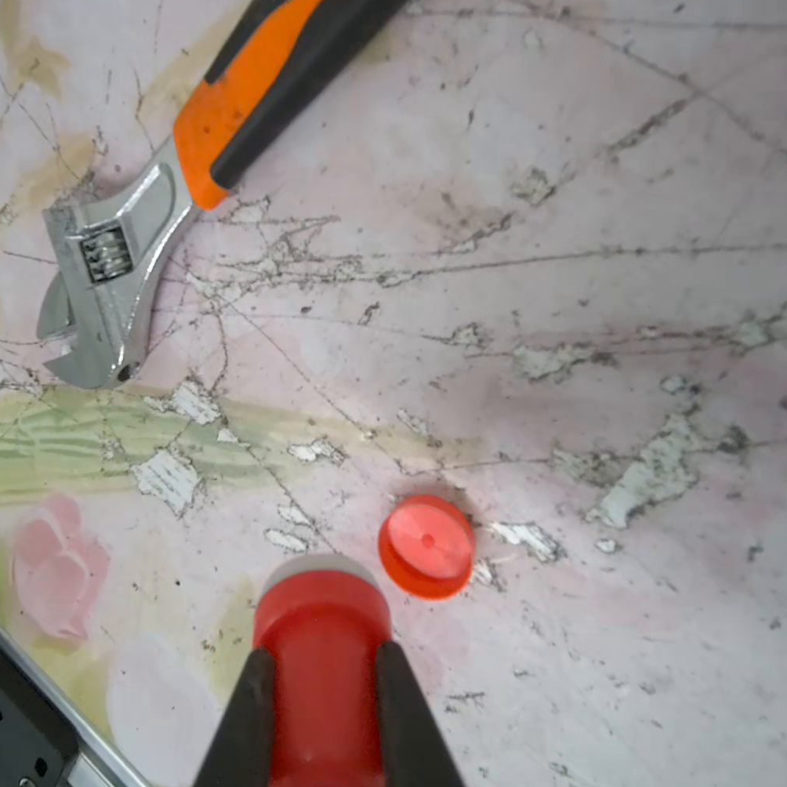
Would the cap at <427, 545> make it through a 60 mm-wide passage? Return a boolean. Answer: true
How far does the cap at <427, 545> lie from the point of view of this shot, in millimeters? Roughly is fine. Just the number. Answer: 148
